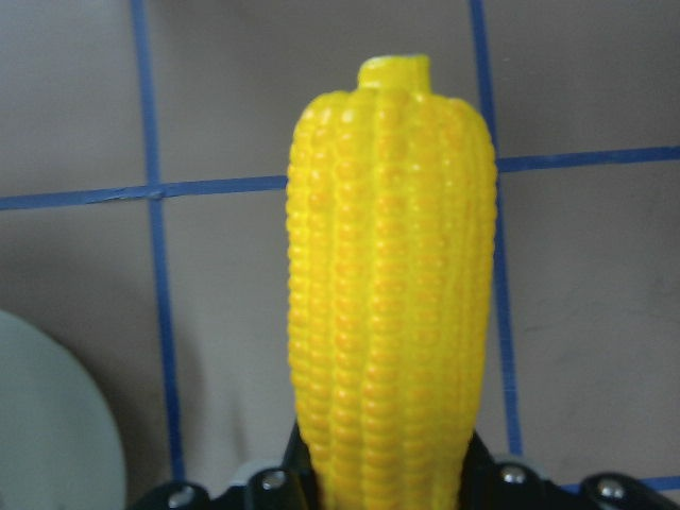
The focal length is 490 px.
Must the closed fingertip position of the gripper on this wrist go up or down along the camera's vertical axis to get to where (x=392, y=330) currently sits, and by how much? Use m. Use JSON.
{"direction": "up", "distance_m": 0.041}

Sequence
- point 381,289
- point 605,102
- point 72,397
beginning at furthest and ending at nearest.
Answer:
point 605,102, point 72,397, point 381,289

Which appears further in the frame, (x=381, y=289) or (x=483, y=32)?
(x=483, y=32)

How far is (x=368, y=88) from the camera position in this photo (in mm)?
112

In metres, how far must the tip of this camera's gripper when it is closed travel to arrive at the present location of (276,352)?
0.205

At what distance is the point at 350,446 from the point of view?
0.381ft

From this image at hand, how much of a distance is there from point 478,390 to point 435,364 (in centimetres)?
1.9

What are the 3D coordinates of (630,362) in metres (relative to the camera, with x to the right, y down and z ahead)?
(0.210, 0.077, 0.358)

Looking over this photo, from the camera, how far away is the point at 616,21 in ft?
1.140

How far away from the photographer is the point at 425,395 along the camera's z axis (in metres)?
0.112

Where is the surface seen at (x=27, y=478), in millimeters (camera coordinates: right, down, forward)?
(-215, 152, 335)

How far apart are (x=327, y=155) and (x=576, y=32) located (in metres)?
0.324

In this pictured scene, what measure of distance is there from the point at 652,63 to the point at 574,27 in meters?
0.062

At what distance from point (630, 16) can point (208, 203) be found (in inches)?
12.90

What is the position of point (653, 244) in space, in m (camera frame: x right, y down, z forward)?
(0.225, -0.009, 0.354)

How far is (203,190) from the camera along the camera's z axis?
35.1cm

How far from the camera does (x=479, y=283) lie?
11.3 centimetres

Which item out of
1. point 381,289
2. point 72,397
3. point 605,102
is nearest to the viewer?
point 381,289

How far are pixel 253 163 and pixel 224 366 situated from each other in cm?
14.8

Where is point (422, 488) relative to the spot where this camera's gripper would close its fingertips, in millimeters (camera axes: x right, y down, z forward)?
(7, -2, -42)

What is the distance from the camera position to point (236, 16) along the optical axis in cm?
34.8

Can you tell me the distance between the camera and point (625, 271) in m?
0.355

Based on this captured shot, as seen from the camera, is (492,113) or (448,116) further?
(492,113)

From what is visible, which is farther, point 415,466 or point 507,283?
point 507,283

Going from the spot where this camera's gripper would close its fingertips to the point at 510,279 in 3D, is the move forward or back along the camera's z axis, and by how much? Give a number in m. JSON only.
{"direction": "forward", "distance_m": 0.195}

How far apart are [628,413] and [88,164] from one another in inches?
16.92

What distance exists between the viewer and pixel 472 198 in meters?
0.108
